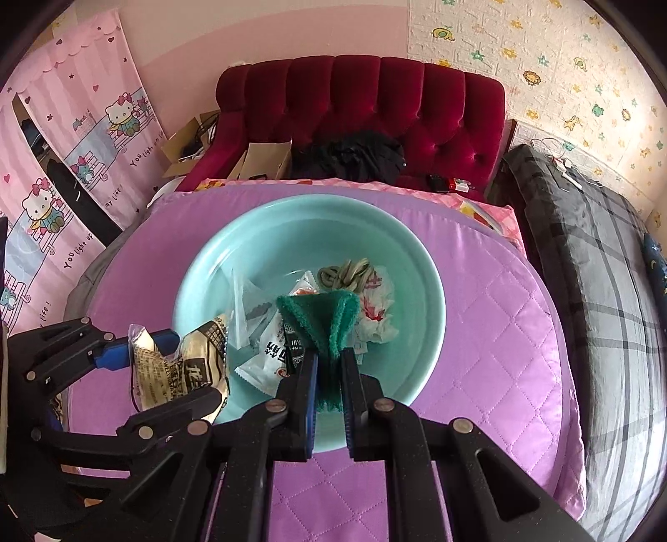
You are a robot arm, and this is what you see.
1. How far does the spot at pixel (x=377, y=426) lie from the point of view of this shot (millimeters)?
73 mm
2. camera to the spot at pixel (x=189, y=362) distance pls
Measure in millimeters.
115 mm
3. How far does the spot at pixel (x=487, y=350) lie from the point of view of this shot (millimeters)?
267 mm
